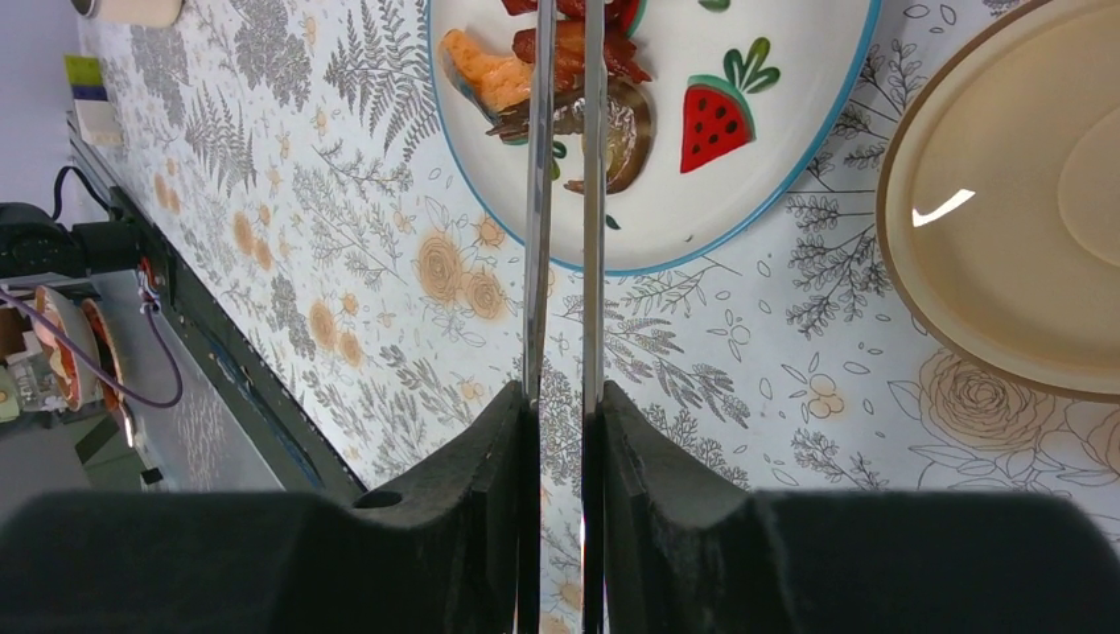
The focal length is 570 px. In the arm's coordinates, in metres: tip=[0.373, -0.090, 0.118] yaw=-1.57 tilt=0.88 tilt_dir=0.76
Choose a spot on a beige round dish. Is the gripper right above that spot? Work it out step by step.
Beige round dish: pixel (1024, 252)
Going straight down, the gripper lands at: (742, 308)
Gap right in the picture ≈ 0.086 m
Gap up in the picture ≈ 0.032 m
Picture right, in the arm's axes = (cos(yaw), sin(yaw)) = (cos(-1.57), sin(-1.57)) = (0.001, -1.000)
Picture up, in the arm's axes = (-sin(yaw), cos(yaw)) = (1.000, 0.001)
Move = gap right × picture right + gap up × picture up = 0.086 × (0.001, -1.000) + 0.032 × (1.000, 0.001) = (0.032, -0.086) m
Target = tip + move = (0.373, -0.090) + (0.032, -0.086) = (0.405, -0.176) m
Distance to move = √(0.032² + (-0.086)²) = 0.092 m
Lined up (within 0.02 m)? 0.092 ≥ 0.02, so no
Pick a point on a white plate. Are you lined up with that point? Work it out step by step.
White plate: pixel (740, 225)
Going straight down, the gripper lands at: (742, 308)
Gap right in the picture ≈ 0.006 m
Gap up in the picture ≈ 0.036 m
Picture right, in the arm's axes = (cos(yaw), sin(yaw)) = (cos(-1.57), sin(-1.57)) = (0.001, -1.000)
Picture up, in the arm's axes = (-sin(yaw), cos(yaw)) = (1.000, 0.001)
Move = gap right × picture right + gap up × picture up = 0.006 × (0.001, -1.000) + 0.036 × (1.000, 0.001) = (0.036, -0.006) m
Target = tip + move = (0.373, -0.090) + (0.036, -0.006) = (0.409, -0.096) m
Distance to move = √(0.036² + (-0.006)²) = 0.036 m
Lined up (within 0.02 m)? 0.036 ≥ 0.02, so no
